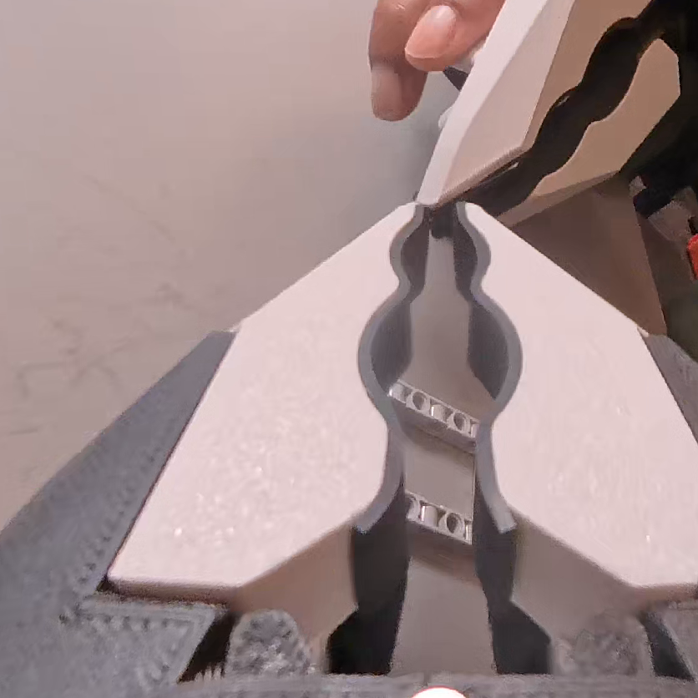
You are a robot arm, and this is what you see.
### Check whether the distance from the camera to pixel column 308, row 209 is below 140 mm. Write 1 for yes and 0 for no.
0

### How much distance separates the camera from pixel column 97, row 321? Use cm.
17

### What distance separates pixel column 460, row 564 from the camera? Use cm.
20

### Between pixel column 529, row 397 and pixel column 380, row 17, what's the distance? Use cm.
13

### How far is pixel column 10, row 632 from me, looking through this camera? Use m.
0.07

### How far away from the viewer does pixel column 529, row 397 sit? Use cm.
8

